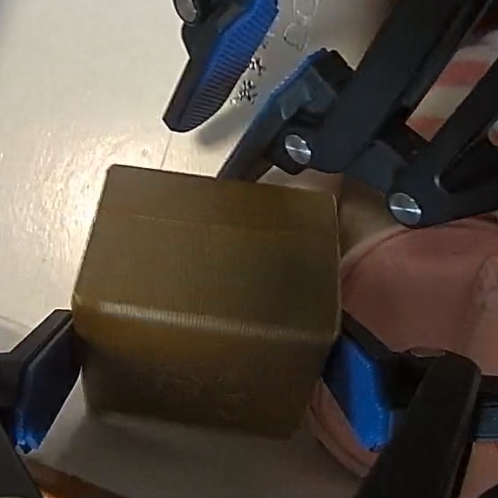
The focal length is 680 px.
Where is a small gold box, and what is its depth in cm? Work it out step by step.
Pixel: (205, 298)
Edges: (75, 284), (340, 319)
Apparent size = sqrt((340 - 75)^2 + (319 - 284)^2) = 267 px
True size: about 5.2 cm
Distance from the camera = focal length * true size / apparent size = 680 * 5.2 / 267 = 13.2 cm
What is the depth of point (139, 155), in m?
0.212
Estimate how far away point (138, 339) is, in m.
0.129
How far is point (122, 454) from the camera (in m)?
0.136
